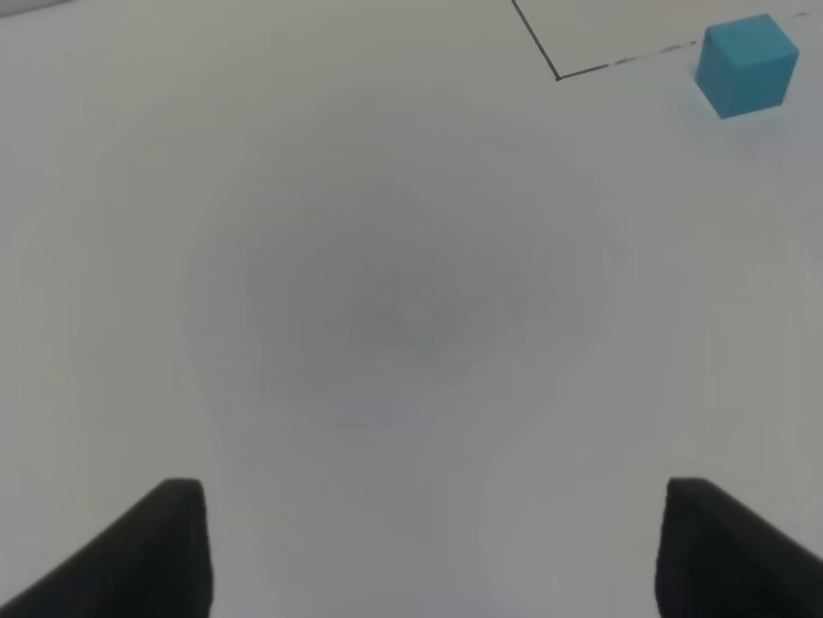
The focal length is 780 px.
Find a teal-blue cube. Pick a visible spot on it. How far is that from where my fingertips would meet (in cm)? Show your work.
Where the fingertips would meet: pixel (440, 504), depth ≈ 12.4 cm
Teal-blue cube: pixel (747, 57), depth ≈ 42.4 cm
Ahead = object depth − fingertip depth = 42.4 − 12.4 = 30.0 cm
Right of the fingertips ≈ 17.4 cm
Down from the fingertips ≈ -16.8 cm
Straight-line distance = √(ahead² + right² + down²) = √(30.0² + 17.4² + (-16.8)²) = 38.5 cm
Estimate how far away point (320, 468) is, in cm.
33.4
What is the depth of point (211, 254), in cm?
41.4
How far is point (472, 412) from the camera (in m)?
0.34
